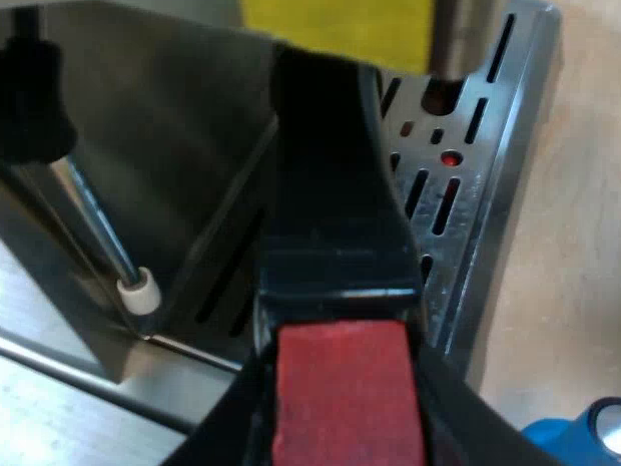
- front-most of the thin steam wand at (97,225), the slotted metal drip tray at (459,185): the thin steam wand
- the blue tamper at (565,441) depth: 22.7 centimetres
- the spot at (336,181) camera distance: 10.8 centimetres
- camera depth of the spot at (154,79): 20.9 centimetres
